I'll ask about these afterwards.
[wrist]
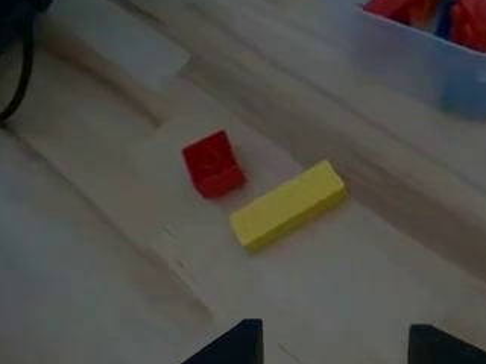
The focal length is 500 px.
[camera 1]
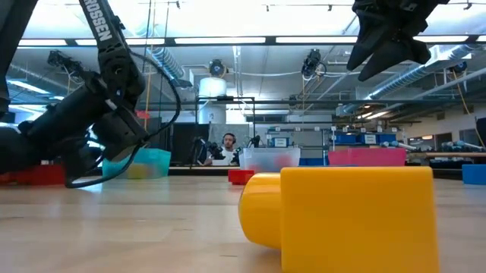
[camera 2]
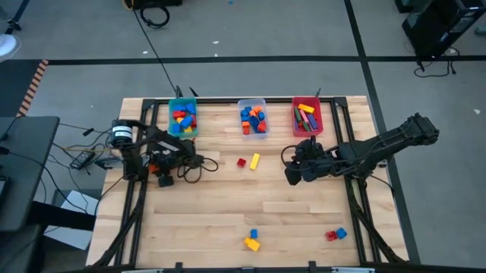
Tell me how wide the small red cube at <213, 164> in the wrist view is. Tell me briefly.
Around 3.1 cm, I'd say.

